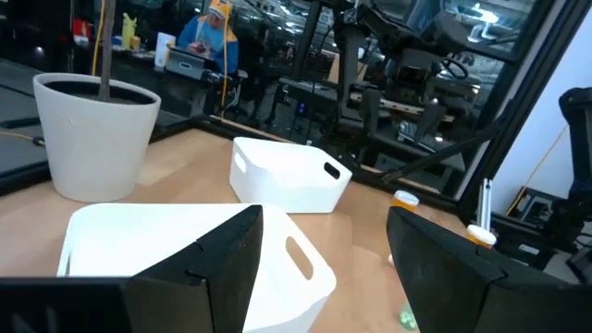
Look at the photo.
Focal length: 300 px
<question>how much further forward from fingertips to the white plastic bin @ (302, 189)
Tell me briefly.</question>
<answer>About 34.4 centimetres, forward only.</answer>
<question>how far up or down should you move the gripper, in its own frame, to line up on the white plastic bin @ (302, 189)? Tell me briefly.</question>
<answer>You'd move 13.8 centimetres down.</answer>
